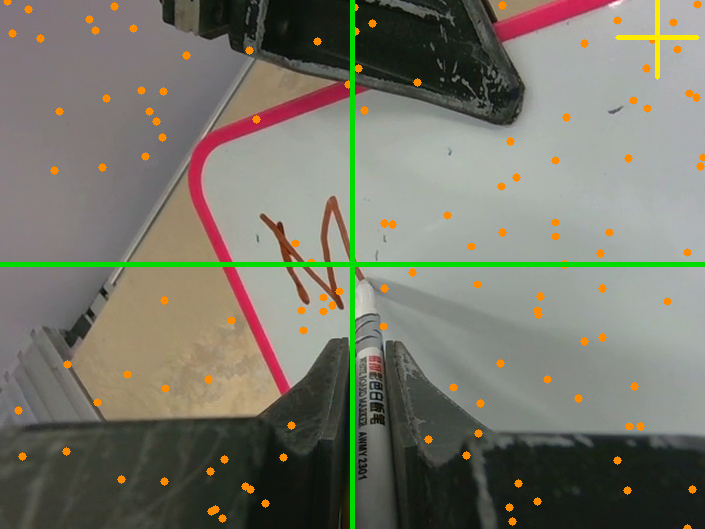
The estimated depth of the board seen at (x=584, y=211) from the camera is 6 inches.
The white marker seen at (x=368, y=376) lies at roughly 5 inches from the camera.
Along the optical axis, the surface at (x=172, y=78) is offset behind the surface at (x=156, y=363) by 3 inches.
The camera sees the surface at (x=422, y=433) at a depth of 3 inches.
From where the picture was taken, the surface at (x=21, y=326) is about 22 inches away.
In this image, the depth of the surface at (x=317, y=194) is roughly 7 inches.
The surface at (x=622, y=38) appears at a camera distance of 5 inches.
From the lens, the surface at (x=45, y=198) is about 20 inches away.
